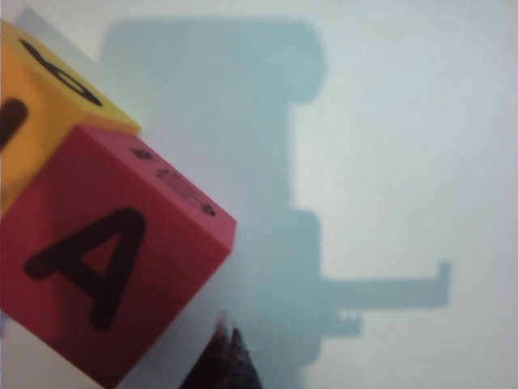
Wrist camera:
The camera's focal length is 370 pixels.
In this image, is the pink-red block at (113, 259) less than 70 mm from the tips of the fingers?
Yes
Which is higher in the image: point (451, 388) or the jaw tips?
The jaw tips
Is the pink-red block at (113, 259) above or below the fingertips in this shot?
Above
